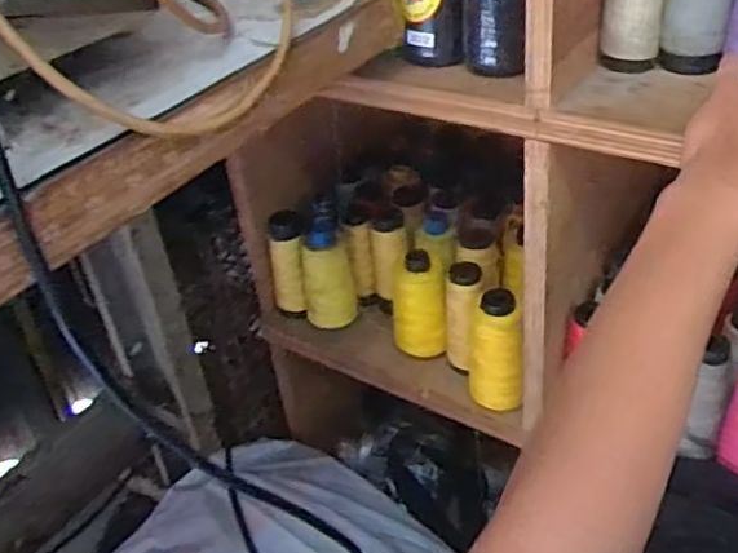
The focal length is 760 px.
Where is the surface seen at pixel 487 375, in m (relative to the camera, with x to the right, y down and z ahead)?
(0.104, 0.086, 0.662)

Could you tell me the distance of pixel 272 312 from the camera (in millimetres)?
854

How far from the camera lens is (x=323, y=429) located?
977 mm

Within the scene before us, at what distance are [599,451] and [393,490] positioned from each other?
64.7 centimetres

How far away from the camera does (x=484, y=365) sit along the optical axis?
664 millimetres

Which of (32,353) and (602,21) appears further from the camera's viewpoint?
(32,353)

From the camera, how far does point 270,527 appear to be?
75.9 cm

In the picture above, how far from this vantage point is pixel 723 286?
14.26 inches

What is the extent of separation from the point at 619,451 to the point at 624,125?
0.237 meters

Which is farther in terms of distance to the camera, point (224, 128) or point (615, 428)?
point (224, 128)

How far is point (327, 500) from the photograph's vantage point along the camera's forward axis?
0.817m

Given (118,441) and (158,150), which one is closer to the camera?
(158,150)

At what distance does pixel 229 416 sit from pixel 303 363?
21.3 centimetres

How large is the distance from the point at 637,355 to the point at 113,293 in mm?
628

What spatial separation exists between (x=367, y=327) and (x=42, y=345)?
1.825 feet

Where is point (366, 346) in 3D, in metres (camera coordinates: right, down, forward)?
(-0.002, 0.072, 0.785)

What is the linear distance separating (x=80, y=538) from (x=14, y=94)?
0.752m

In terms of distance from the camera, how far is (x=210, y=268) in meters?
0.933

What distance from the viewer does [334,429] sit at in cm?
98.4

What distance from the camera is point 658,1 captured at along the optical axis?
1.642 ft

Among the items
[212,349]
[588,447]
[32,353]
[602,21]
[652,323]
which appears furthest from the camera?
[32,353]

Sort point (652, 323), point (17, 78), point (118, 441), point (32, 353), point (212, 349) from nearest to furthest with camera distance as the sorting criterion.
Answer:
point (652, 323) < point (17, 78) < point (118, 441) < point (212, 349) < point (32, 353)

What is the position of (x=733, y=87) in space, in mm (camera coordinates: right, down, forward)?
(213, -110, 429)
